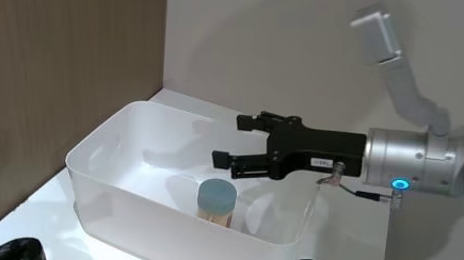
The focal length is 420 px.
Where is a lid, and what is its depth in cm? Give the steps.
Position in the image: (217, 198)
Edges: (197, 197), (236, 197)
Size in pixels = 236 − 197 = 39 px
Real size ≈ 5.0 cm
Depth = focal length × real size / size in pixels = 420 × 5.0 / 39 = 53.8 cm
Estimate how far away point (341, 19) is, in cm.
71.1
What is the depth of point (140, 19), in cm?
76.2
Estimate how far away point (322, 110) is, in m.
0.805
